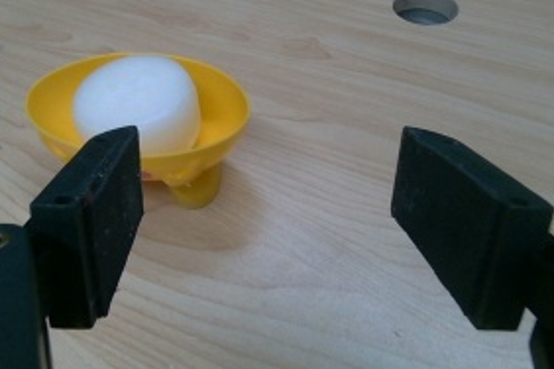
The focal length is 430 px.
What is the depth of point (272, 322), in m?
0.198
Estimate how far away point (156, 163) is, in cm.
20.2
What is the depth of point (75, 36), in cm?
37.5
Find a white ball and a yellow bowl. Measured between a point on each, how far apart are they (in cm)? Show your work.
White ball: pixel (136, 93), depth ~ 21.3 cm
Yellow bowl: pixel (185, 169), depth ~ 20.8 cm
Difference across the image ~ 4.5 cm
Depth difference = 21.3 - 20.8 = 0.5 cm
Distance = sqrt(difference across the image**2 + depth difference**2) = sqrt(4.5**2 + 0.5**2) = 4.5 cm
